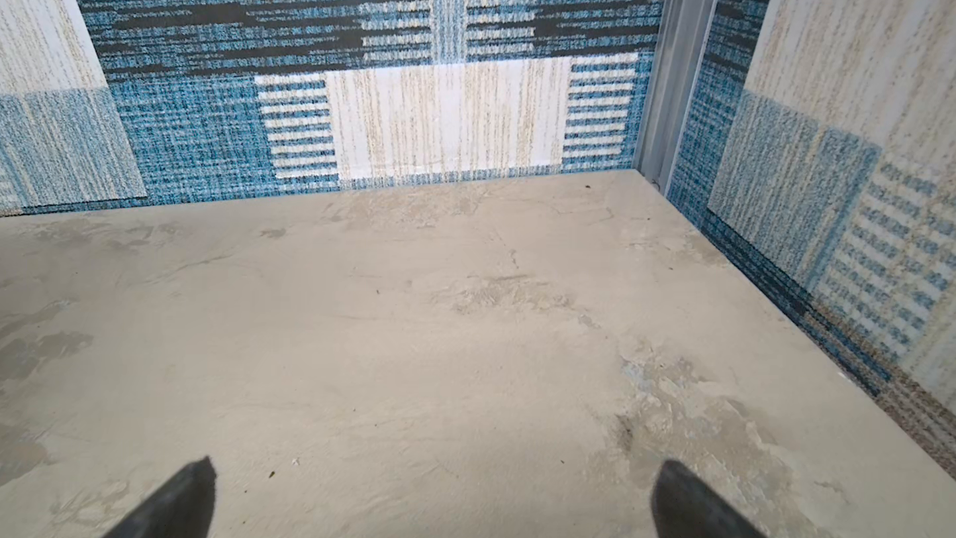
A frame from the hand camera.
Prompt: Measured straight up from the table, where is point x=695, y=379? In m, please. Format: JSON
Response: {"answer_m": 0.000}

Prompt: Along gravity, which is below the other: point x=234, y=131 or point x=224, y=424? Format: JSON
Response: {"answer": "point x=224, y=424"}

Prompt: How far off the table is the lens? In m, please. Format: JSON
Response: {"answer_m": 0.210}

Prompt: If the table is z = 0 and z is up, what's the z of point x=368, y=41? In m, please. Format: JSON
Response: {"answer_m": 0.126}

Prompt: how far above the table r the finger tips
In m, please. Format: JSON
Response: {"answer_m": 0.117}

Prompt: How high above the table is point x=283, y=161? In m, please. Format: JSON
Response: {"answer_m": 0.017}

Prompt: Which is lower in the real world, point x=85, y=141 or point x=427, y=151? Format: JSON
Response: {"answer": "point x=427, y=151"}

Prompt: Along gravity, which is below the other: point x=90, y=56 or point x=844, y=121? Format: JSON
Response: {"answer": "point x=844, y=121"}

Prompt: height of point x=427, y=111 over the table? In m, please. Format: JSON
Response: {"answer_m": 0.059}

